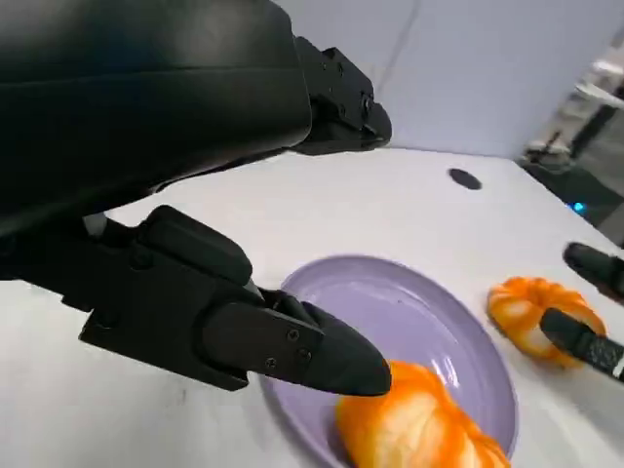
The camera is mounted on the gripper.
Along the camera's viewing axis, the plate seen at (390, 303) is 35.5 cm out.
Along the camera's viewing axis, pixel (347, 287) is 35.5 cm out.
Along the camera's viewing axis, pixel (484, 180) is 62.0 cm out.
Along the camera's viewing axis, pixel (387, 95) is 54.3 cm out.
